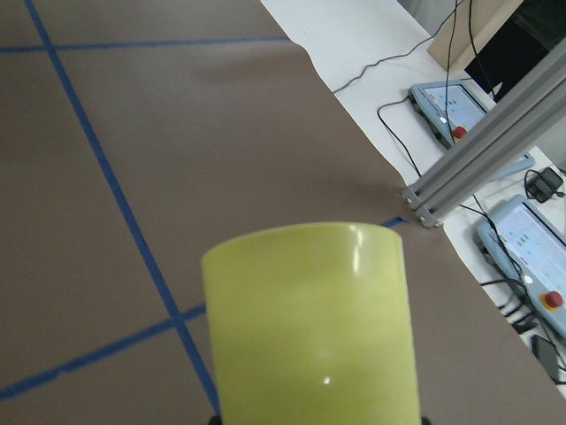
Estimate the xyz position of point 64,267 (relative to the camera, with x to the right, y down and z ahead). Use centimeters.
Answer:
(-20.6, 5.3, 38.4)

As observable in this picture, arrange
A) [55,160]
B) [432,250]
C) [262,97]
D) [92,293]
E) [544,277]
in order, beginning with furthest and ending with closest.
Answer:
[544,277]
[262,97]
[432,250]
[55,160]
[92,293]

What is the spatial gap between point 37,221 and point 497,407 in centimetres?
54.2

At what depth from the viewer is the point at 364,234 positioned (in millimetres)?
124

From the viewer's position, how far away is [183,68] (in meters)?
0.601

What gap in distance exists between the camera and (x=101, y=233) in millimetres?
416

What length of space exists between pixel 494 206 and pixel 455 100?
0.981 feet

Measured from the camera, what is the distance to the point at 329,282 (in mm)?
116

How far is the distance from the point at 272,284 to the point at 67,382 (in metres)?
0.304

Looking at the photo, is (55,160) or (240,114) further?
(240,114)

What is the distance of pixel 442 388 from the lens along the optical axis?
0.463 m

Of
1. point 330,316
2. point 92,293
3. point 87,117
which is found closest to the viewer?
point 330,316

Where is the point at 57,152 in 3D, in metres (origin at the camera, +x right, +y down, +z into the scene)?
(-0.248, -0.064, 0.448)

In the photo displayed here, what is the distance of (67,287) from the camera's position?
37.5cm

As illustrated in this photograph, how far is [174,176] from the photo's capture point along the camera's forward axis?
48.7 centimetres

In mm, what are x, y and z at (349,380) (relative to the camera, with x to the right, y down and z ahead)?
(18, 47, 113)

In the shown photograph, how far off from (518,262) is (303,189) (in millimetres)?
475

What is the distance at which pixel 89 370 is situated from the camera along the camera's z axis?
345 millimetres

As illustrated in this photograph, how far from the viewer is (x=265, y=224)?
1.635ft

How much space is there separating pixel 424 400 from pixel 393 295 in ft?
1.264

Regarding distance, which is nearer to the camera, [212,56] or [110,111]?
[110,111]

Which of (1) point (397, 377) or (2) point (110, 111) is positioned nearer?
(1) point (397, 377)

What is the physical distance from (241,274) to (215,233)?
1.147 ft
